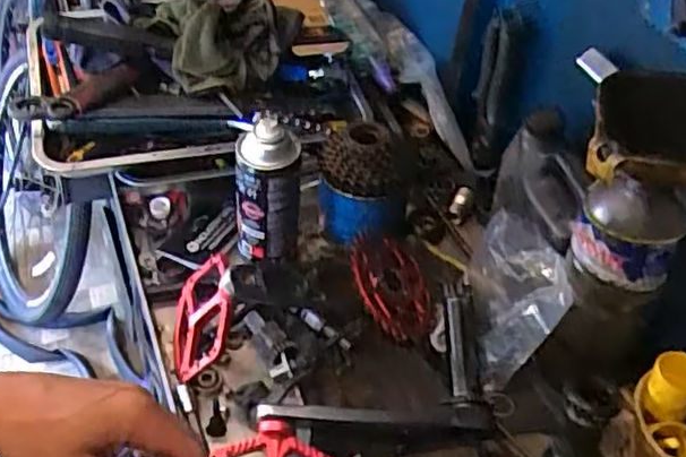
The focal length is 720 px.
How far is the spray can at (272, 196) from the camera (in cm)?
73.7
